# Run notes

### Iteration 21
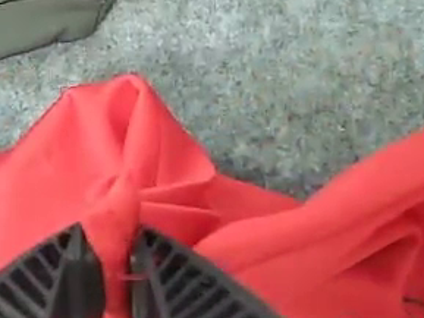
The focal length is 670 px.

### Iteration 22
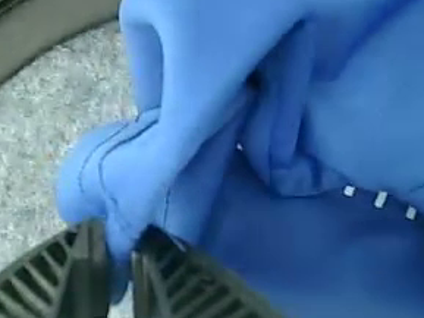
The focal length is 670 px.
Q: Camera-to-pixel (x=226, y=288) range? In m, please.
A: 0.107
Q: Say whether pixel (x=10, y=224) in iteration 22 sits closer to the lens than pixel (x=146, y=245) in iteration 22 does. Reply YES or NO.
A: NO.
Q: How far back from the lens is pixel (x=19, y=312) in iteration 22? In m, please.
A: 0.098
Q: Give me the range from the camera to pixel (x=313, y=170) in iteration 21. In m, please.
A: 0.216
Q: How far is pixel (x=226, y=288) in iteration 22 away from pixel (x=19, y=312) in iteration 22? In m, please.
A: 0.032
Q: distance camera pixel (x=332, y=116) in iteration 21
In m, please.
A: 0.217
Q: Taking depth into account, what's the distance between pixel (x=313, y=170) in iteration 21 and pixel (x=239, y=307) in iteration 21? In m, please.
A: 0.115
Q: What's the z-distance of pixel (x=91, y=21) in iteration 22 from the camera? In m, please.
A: 0.191
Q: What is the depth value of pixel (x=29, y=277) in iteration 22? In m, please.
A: 0.108
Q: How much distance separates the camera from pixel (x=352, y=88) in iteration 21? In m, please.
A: 0.219
